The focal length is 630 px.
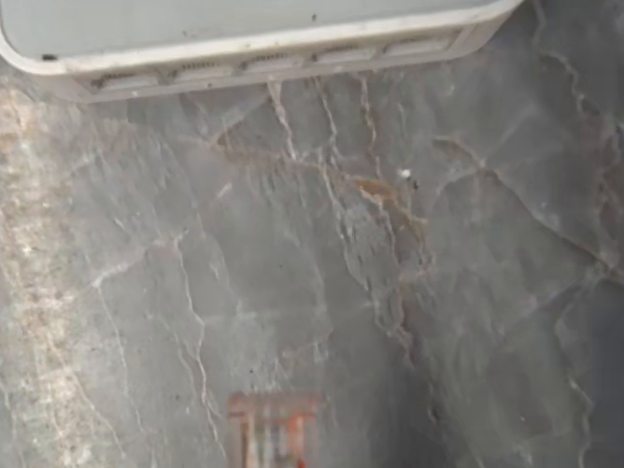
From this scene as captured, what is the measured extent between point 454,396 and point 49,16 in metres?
0.111

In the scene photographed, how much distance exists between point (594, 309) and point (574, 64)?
0.164ft

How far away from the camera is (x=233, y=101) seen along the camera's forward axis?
5.62 inches

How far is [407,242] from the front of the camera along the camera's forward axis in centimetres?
14.2

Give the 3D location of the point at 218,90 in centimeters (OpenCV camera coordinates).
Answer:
(-2.1, -2.9, 14.3)

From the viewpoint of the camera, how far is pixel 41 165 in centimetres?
14.1

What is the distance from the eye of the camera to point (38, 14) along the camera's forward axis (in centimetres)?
12.0

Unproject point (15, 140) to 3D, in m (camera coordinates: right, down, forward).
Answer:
(-0.067, -0.019, 0.141)

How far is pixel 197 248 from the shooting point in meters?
0.141

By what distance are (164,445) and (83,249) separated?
4.6cm

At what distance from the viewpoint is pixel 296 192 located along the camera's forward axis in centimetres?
14.2

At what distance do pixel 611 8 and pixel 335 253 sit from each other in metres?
0.077

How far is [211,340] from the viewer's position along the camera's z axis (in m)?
0.140

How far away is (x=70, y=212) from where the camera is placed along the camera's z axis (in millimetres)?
141

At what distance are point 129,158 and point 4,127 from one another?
0.096 ft

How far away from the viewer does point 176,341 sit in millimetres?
140

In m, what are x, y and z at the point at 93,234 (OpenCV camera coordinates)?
(-0.050, 0.000, 0.141)

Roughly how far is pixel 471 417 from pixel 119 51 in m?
0.103
